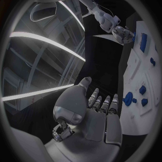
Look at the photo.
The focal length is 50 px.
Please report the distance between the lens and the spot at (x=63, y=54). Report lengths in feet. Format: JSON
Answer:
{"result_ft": 7.7}
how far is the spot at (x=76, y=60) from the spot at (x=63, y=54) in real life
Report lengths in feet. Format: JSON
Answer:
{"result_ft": 2.7}
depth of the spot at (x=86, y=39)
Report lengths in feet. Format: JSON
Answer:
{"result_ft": 4.4}
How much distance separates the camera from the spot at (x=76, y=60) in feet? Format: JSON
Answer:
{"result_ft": 8.9}
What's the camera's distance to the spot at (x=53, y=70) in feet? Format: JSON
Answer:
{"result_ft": 7.2}
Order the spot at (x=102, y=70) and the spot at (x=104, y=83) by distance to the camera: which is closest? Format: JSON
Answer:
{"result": "spot at (x=104, y=83)"}
